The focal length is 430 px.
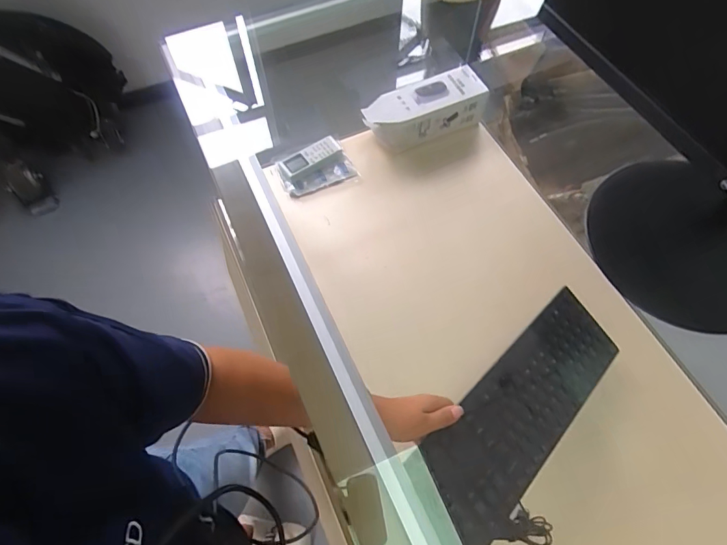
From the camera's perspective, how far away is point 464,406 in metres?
0.52

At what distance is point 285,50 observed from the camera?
200.4 centimetres

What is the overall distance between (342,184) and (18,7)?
48.24 inches

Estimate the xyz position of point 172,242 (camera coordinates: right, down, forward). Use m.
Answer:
(-0.852, -0.133, 1.934)

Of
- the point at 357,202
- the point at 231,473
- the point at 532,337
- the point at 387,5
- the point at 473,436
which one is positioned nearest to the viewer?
the point at 473,436

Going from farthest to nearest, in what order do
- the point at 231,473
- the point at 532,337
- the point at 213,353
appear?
the point at 231,473 → the point at 532,337 → the point at 213,353

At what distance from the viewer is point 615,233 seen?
452 mm

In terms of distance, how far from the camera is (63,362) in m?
0.21

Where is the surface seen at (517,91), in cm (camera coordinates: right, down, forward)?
(55.9, -65.6, 157.3)

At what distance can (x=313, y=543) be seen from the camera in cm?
122.6

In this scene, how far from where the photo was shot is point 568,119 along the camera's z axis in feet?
4.78

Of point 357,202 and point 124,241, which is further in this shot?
point 124,241

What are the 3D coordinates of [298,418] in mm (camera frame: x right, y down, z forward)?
(-69, 155, 462)

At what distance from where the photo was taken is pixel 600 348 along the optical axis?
24.89 inches

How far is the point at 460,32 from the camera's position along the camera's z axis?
76.5 centimetres

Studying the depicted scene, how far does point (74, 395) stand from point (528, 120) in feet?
5.30

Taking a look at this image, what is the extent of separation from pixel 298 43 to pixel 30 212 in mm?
1368

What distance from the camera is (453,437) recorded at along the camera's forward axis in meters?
0.49

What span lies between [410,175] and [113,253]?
1.59 meters

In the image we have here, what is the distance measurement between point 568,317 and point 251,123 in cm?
238.5

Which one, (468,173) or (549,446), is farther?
(468,173)

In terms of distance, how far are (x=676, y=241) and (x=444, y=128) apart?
0.51 metres

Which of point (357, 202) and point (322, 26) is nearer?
point (357, 202)
